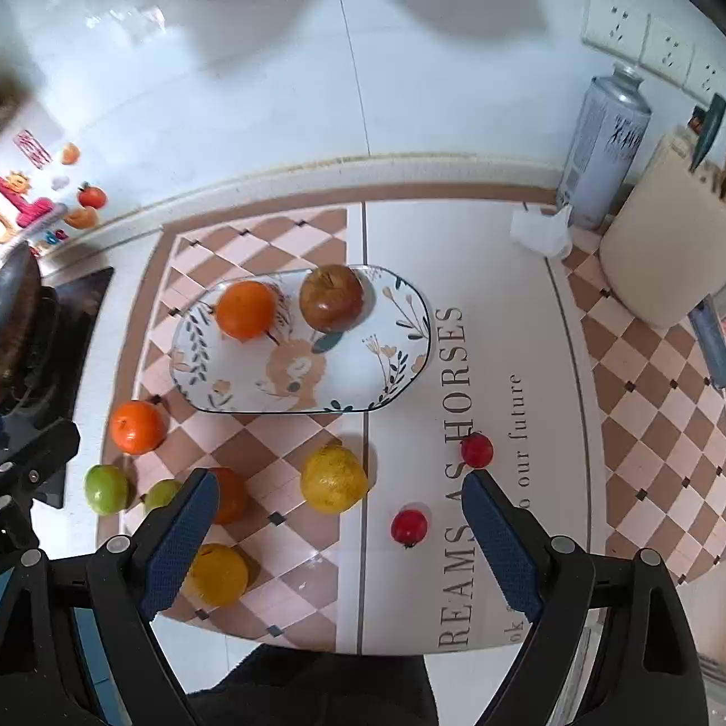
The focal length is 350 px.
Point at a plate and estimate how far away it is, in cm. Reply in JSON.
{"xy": [296, 369], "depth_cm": 34.9}
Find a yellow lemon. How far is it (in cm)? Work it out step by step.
Location: (333, 477)
Opposite edges: (315, 451), (348, 508)
Apparent span = sqrt((348 - 315)^2 + (508 - 451)^2) = 66 px
Actual span ≈ 5.4 cm
Distance from the camera = focal length * actual span / apparent span = 350 * 5.4 / 66 = 28.6 cm
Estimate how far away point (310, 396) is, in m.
0.331
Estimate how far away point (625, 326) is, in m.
0.305
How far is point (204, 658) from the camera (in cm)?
92.2
